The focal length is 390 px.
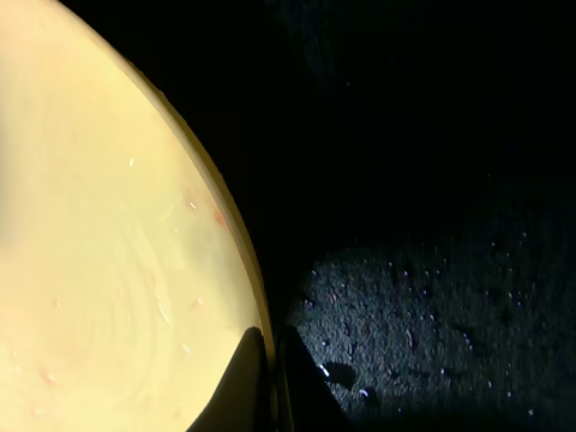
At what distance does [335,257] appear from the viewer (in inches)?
4.63

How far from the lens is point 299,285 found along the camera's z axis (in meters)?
0.121

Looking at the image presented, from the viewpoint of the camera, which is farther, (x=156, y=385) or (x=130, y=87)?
(x=156, y=385)

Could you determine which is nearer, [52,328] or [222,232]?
[222,232]

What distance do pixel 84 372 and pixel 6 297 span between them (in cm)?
3.9

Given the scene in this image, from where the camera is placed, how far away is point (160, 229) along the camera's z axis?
112mm

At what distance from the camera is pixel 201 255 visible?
0.111 m

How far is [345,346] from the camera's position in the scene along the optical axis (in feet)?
0.410

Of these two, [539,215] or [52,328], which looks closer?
[539,215]

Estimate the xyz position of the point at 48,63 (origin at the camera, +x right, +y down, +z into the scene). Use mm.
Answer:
(-71, -45, 109)

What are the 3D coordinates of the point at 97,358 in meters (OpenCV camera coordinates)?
(-0.065, 0.049, 0.129)

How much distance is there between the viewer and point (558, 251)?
11.0cm

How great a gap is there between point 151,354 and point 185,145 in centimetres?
6.9

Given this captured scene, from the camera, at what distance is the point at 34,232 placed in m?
0.122

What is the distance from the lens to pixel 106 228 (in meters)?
0.116

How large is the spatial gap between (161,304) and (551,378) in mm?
118

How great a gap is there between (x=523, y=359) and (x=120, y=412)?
0.429ft

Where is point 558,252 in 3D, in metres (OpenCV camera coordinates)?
(0.073, 0.010, 0.110)

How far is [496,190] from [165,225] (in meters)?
0.092

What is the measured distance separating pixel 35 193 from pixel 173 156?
5.2 centimetres

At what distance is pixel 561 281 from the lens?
0.366 ft
